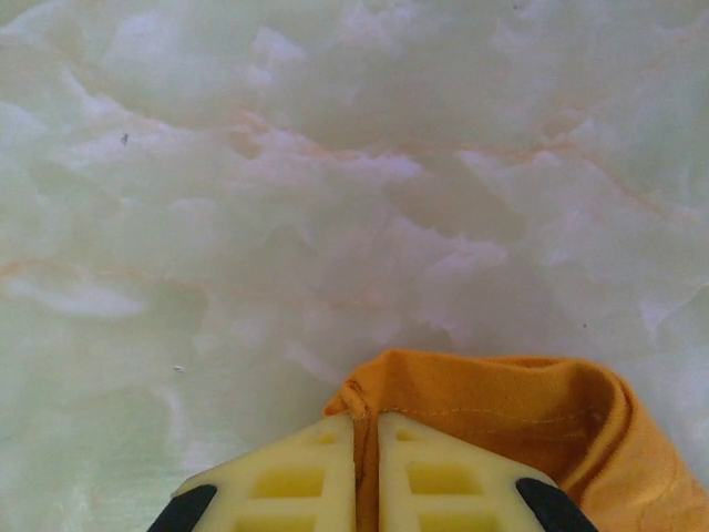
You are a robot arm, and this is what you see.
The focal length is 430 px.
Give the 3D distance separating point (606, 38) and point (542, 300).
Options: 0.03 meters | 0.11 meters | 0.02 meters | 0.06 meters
0.06 meters
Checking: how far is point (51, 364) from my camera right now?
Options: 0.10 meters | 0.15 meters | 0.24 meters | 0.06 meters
0.10 meters
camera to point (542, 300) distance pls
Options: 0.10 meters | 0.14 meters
0.10 meters
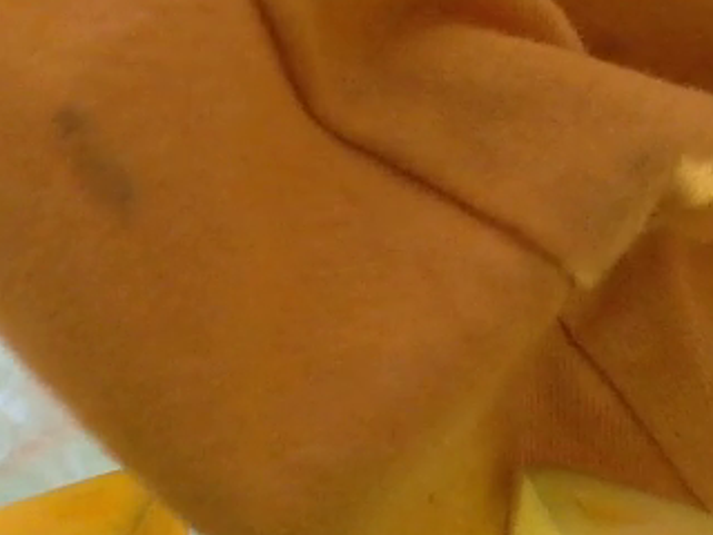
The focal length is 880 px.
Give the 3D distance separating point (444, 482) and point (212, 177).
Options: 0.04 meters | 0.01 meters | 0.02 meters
0.04 meters
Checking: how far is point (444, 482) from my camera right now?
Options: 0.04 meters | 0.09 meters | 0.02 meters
0.09 meters
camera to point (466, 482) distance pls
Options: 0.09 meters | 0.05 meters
0.09 meters
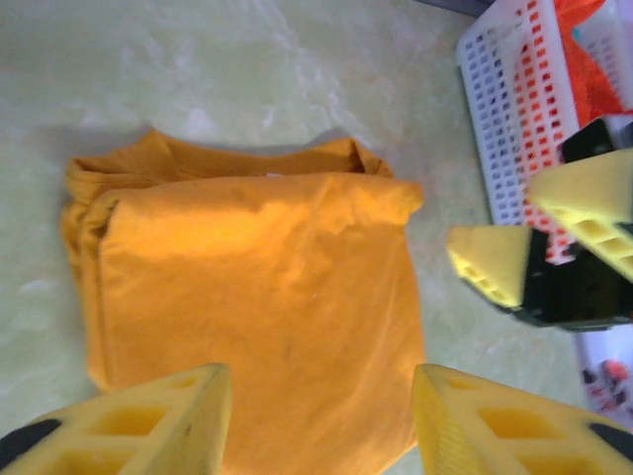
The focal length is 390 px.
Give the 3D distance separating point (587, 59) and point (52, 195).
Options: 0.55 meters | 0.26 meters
0.55 meters
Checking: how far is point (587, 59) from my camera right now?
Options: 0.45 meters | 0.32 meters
0.45 meters
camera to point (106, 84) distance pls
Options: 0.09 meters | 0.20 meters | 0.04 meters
0.20 meters
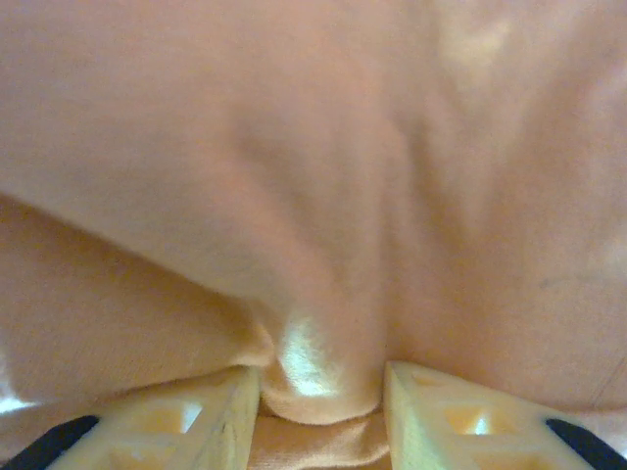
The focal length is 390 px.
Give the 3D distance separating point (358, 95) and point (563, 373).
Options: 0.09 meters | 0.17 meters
0.09 meters
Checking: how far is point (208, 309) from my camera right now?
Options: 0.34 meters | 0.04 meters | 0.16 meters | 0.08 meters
0.08 meters
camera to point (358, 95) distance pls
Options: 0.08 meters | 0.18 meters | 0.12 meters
0.08 meters
